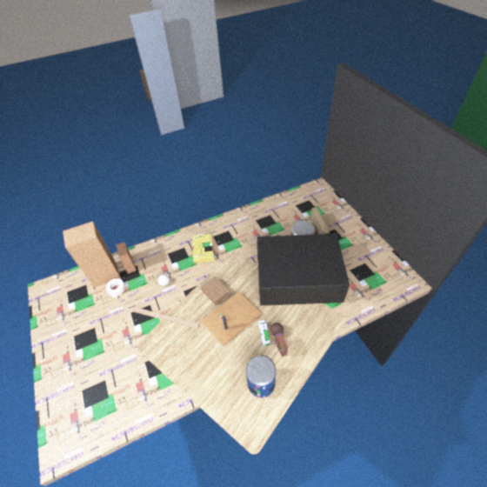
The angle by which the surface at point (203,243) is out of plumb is 90 deg.
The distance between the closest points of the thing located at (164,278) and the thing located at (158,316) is 94 mm.
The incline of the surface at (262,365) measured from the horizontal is 0 deg.
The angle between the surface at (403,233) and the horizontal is 90 deg.
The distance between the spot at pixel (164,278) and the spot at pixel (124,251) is 157 mm.
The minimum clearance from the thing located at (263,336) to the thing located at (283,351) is 15 mm.
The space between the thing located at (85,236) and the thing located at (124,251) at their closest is 27 mm.
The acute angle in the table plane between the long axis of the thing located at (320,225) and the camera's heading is 9 deg.
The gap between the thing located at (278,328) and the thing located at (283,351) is 8 mm.
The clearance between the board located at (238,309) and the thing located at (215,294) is 17 mm.
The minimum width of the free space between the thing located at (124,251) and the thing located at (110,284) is 39 mm.
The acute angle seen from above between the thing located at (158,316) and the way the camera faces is 70 deg.
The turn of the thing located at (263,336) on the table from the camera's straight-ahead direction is 5 deg.
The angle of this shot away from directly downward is 40 deg.
